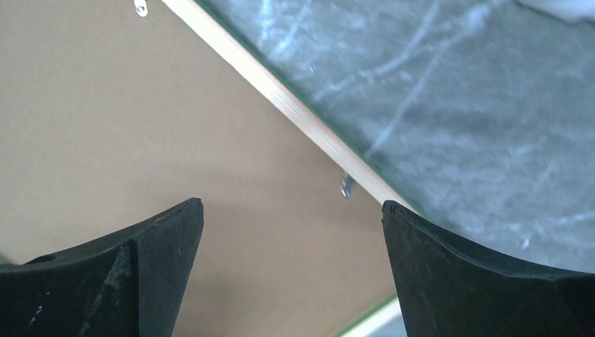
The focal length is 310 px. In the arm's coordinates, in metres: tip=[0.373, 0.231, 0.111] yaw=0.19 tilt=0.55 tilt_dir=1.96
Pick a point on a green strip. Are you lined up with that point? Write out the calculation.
Green strip: pixel (387, 301)
Spot straight below the gripper: (312, 150)
Error right in the picture ~ 0.072 m
Error up in the picture ~ -0.148 m
Picture right, in the arm's axes = (cos(yaw), sin(yaw)) = (cos(0.19), sin(0.19)) = (0.982, 0.189)
Picture up, in the arm's axes = (-sin(yaw), cos(yaw)) = (-0.189, 0.982)
Move = error right * picture right + error up * picture up = 0.072 * (0.982, 0.189) + (-0.148) * (-0.189, 0.982) = (0.099, -0.132) m
New position = tip + move = (0.373, 0.231) + (0.099, -0.132) = (0.472, 0.099) m
Distance to move = sqrt(0.099**2 + (-0.132)**2) = 0.165 m
Lined up (within 0.02 m)? 0.165 >= 0.02, so no
